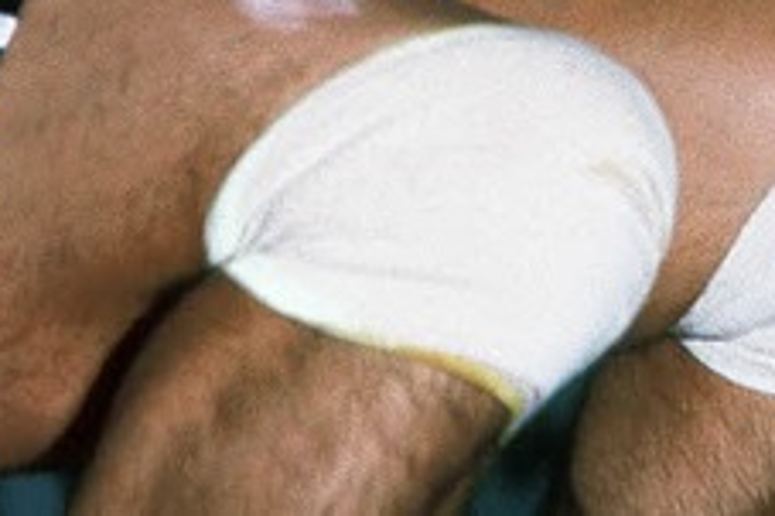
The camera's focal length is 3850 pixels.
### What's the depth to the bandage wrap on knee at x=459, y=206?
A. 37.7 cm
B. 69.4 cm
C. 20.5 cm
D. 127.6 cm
D. 127.6 cm

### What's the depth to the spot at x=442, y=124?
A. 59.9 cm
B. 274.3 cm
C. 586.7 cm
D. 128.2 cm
D. 128.2 cm

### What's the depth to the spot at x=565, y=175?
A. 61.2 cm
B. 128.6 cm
B. 128.6 cm

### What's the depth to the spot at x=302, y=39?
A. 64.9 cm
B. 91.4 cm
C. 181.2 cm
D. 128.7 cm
D. 128.7 cm

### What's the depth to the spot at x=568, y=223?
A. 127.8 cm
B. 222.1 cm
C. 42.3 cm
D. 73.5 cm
A. 127.8 cm

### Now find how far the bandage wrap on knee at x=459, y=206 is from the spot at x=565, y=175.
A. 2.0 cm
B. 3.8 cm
B. 3.8 cm

